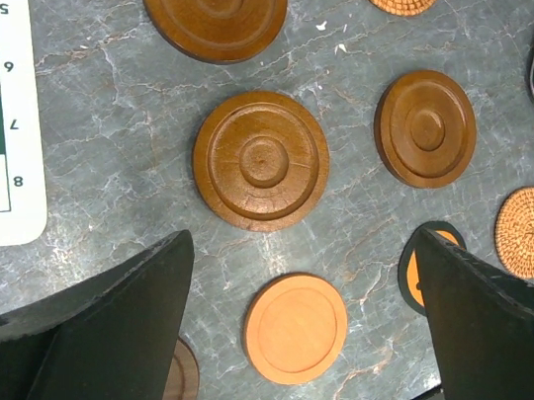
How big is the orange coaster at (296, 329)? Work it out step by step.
True span ≈ 9.1 cm
Opposite edges: (295, 273), (295, 384)
Apparent span = 384 - 273 = 111 px
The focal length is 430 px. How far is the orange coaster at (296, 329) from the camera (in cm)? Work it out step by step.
Depth = focal length · true span / apparent span = 430 · 9.1 / 111 = 35.3 cm
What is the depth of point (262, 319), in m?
0.337
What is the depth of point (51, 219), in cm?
28.5
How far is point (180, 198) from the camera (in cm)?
31.7
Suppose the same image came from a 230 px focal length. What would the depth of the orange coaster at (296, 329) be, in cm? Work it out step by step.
Depth = focal length · true span / apparent span = 230 · 9.1 / 111 = 18.9 cm
